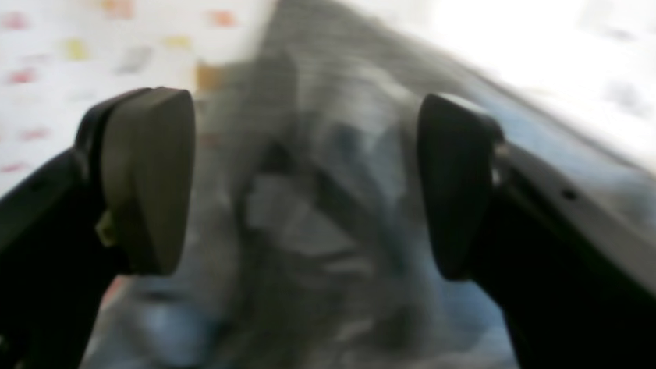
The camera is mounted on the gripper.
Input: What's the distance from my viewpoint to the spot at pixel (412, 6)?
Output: roughly 15.7 centimetres
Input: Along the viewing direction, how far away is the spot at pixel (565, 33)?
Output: roughly 15.5 centimetres
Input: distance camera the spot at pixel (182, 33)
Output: roughly 16.8 centimetres
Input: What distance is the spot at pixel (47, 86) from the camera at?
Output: roughly 18.0 centimetres
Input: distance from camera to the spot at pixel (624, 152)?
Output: roughly 16.6 centimetres
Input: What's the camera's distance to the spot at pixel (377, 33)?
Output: roughly 16.0 centimetres
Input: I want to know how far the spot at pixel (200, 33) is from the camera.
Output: roughly 16.7 centimetres
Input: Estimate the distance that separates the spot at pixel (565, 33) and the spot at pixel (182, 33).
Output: roughly 14.5 centimetres
